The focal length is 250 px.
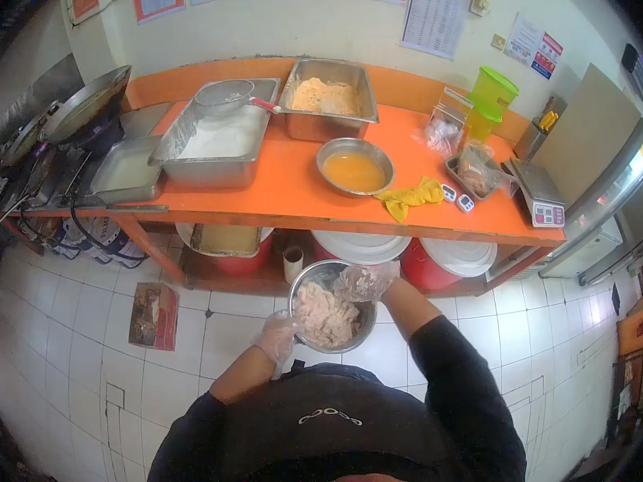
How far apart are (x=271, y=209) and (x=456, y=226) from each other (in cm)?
57.8

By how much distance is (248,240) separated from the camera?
94.9 cm

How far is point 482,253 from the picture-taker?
1047mm

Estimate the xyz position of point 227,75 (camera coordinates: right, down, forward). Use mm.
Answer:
(-429, -768, 895)

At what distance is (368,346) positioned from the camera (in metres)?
1.295

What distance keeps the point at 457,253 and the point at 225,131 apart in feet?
3.694

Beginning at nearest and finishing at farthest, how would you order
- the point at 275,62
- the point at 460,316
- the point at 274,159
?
1. the point at 274,159
2. the point at 275,62
3. the point at 460,316

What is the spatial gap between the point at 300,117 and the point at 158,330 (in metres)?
1.218

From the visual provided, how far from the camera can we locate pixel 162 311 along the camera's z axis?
1088 millimetres

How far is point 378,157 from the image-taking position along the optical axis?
708 millimetres

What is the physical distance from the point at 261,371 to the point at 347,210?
0.484 metres

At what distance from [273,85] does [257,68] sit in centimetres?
26.3

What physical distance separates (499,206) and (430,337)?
690mm

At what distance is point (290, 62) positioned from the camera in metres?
0.901

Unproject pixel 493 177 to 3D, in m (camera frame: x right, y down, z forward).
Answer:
(0.681, -0.247, 0.777)

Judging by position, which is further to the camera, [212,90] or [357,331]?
[212,90]

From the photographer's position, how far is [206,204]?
2.141ft

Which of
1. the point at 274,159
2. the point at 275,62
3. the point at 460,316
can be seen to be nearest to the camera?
the point at 274,159

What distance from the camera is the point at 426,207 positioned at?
0.720 meters

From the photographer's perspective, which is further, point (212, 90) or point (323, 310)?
point (212, 90)

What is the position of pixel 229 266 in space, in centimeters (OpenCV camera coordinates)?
(-51.0, 14.5, 131.3)

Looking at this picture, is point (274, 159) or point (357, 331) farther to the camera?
point (274, 159)

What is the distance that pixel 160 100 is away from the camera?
34.06 inches
